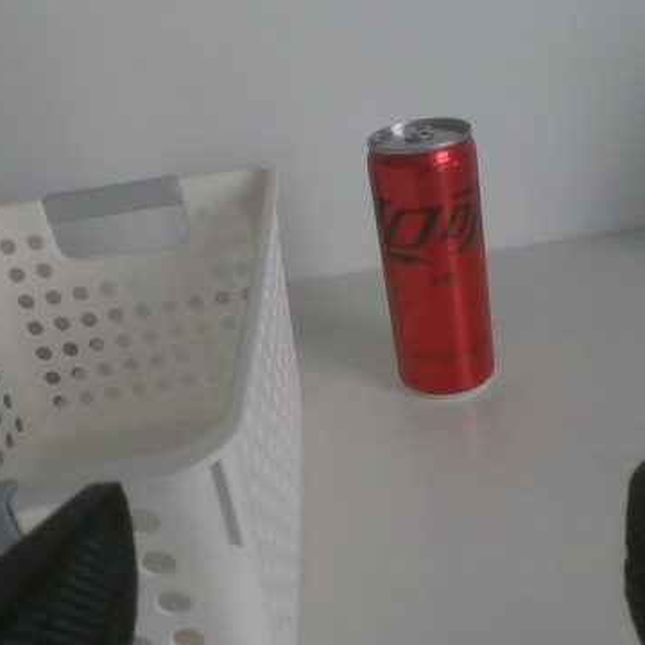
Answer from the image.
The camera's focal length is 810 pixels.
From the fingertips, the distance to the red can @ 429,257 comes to 29.7cm.
